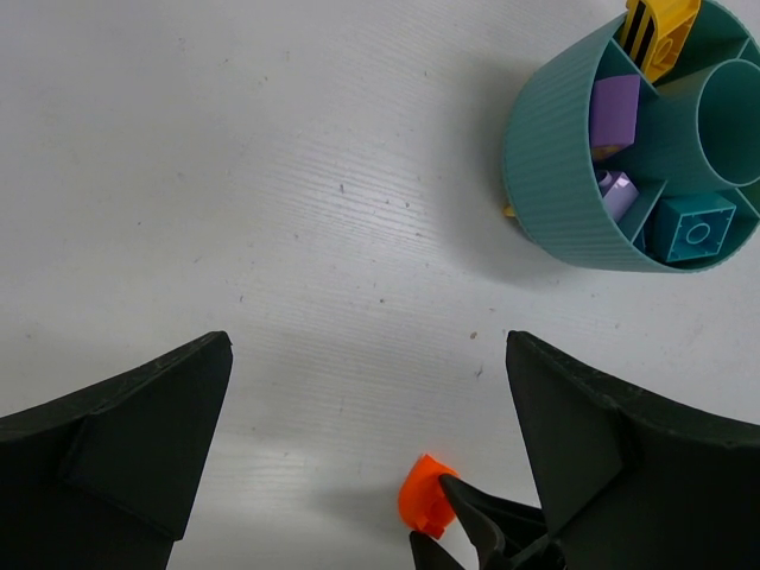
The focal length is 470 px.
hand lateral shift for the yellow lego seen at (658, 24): Right 5.4 inches.
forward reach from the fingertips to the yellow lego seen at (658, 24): 6.1 inches.
